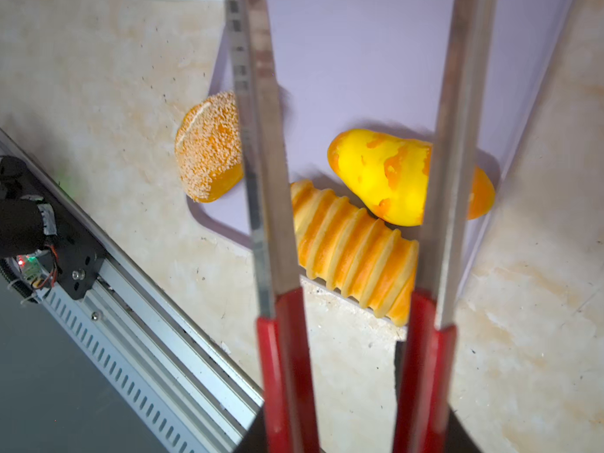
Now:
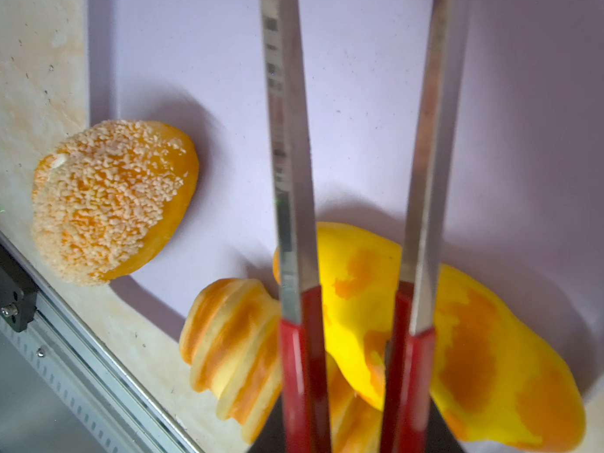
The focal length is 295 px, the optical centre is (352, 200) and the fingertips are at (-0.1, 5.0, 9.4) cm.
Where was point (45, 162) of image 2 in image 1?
[189, 114]
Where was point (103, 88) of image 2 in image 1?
[217, 81]
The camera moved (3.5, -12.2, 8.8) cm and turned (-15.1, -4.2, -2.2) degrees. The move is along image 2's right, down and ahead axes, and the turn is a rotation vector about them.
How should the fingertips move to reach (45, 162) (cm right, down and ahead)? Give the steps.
In image 1: (189, 114)
Lens distortion: small
With the camera's turn undone = (189, 114) rotated by (15.1, 4.2, 2.2) degrees = (204, 19)
Parallax in x = 204 - 45 = 159 px
Pixels from centre = 204 - 352 = -148 px
Depth = (focal length * move right - pixels from centre * move ahead) / parallax = (295 * 3.5 - (-148) * 8.8) / 159 = (1032.5 - (-1302.4)) / 159 = 2334.9 / 159 = 14.7 cm
Right of the camera = (x - centre x) * depth / focal length = (45 - 352) * 14.7 / 295 = -15.3 cm
Down from the camera = (y - centre y) * depth / focal length = (162 - 200) * 14.7 / 295 = -1.9 cm
From the fingertips = (right, down, depth) - fingertips = (-15.3, -1.9, 14.7) - (-0.1, 5.0, 9.4) = (-15.2, -6.9, 5.3) cm
Between the fingers? no
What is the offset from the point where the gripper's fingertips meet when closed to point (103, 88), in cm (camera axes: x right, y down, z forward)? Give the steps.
In image 1: (217, 81)
Lens distortion: small
With the camera's turn undone = (217, 81) rotated by (15.1, 4.2, 2.2) degrees = (230, -22)
Parallax in x = 230 - 103 = 127 px
Pixels from centre = 230 - 352 = -122 px
Depth = (focal length * move right - pixels from centre * move ahead) / parallax = (295 * 3.5 - (-122) * 8.8) / 127 = (1032.5 - (-1073.6)) / 127 = 2106.1 / 127 = 16.6 cm
Right of the camera ≈ -14.2 cm
Down from the camera ≈ -5.9 cm
From the fingertips = (right, down, depth) - fingertips = (-14.2, -5.9, 16.6) - (-0.1, 5.0, 9.4) = (-14.1, -10.9, 7.2) cm
Between the fingers? no
